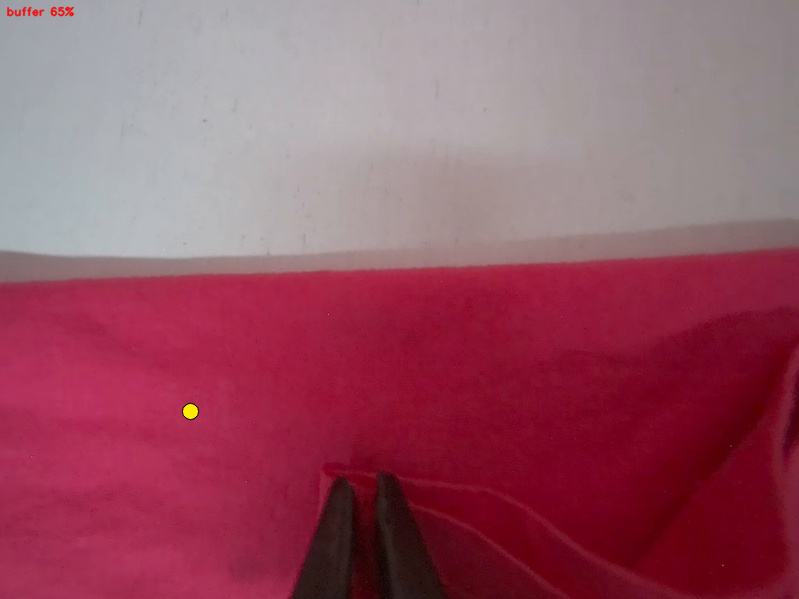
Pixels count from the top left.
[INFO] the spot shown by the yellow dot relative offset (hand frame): 4cm left, then 1cm up, then 1cm forward.
